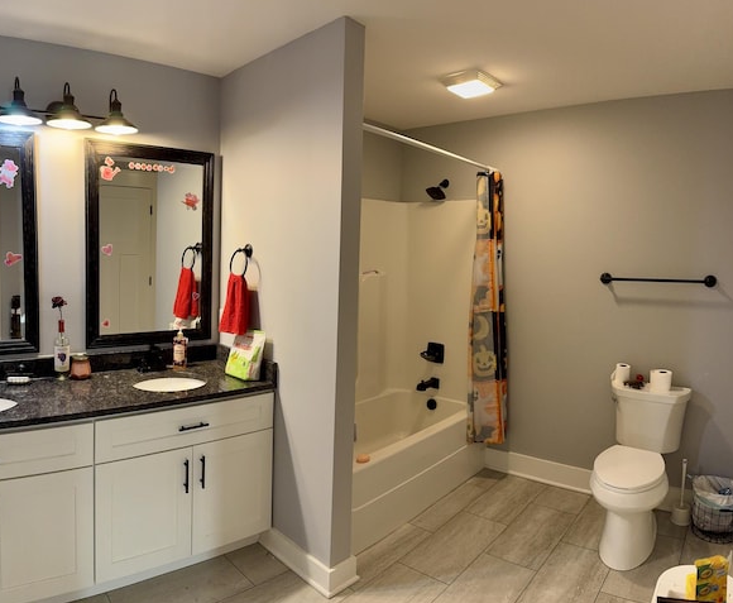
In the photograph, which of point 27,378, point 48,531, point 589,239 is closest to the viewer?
point 48,531

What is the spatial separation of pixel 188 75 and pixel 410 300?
2128mm

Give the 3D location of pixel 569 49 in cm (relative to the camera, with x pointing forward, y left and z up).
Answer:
(255, -91, 113)

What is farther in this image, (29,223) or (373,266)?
(373,266)

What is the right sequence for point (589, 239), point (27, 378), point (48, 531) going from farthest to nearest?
point (589, 239) > point (27, 378) > point (48, 531)

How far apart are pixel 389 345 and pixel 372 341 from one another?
20 centimetres

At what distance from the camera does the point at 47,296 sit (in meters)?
2.64

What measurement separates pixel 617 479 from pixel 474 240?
1.76 metres

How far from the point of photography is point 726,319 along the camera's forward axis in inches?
122

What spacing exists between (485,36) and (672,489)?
2.70m

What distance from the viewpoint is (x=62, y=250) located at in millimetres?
2664

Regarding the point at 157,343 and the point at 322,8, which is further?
the point at 157,343

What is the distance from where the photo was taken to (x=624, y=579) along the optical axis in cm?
260

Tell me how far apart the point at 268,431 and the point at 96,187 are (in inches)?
57.3

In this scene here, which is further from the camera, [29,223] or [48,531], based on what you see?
[29,223]

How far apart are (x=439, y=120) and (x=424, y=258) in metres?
0.97

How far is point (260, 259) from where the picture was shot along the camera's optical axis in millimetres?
2775

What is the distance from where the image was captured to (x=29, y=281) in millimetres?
2568

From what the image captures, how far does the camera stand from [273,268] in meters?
2.69

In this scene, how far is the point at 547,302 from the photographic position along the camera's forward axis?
364 centimetres

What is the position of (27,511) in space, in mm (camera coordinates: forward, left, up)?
(2071, 1268, -784)

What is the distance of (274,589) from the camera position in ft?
7.94

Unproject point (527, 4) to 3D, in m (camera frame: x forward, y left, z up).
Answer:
(2.09, -0.60, 1.10)
